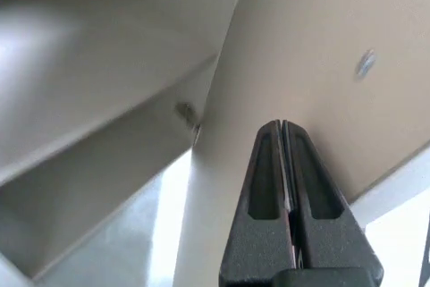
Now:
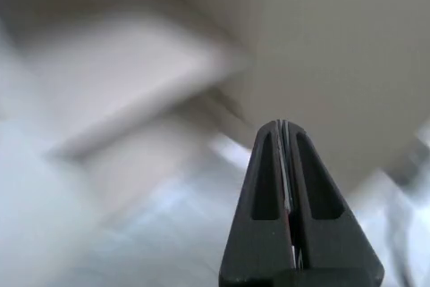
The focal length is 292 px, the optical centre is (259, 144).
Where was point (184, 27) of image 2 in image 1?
[135, 17]
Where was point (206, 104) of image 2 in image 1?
[157, 111]
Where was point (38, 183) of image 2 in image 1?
out of view
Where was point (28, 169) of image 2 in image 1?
out of view
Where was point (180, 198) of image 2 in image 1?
[127, 225]
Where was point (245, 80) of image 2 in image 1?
[210, 85]
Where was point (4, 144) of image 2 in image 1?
out of view
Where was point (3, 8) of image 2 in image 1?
out of view
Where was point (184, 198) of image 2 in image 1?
[133, 225]
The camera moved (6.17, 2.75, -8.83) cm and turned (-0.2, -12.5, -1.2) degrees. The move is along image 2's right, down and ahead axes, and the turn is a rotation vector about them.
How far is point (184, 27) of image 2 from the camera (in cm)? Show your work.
In image 1: (135, 17)
Lens distortion: small
Corrected for the turn = (135, 17) rotated by (0.2, 12.5, 1.2) degrees = (207, 22)
Parallax in x = 207 - 184 = 23 px
Pixels from centre = 207 - 259 = -52 px
Depth = (focal length * move right - pixels from centre * move ahead) / parallax = (292 * 6.17 - (-52) * (-8.83)) / 23 = (1801.64 - 459.16) / 23 = 1342.48 / 23 = 58.4 cm
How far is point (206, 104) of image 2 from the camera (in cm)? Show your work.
In image 1: (157, 111)
Lens distortion: small
Corrected for the turn = (157, 111) rotated by (0.2, 12.5, 1.2) degrees = (225, 110)
Parallax in x = 225 - 206 = 19 px
Pixels from centre = 225 - 259 = -34 px
Depth = (focal length * move right - pixels from centre * move ahead) / parallax = (292 * 6.17 - (-34) * (-8.83)) / 19 = (1801.64 - 300.22) / 19 = 1501.42 / 19 = 79.0 cm
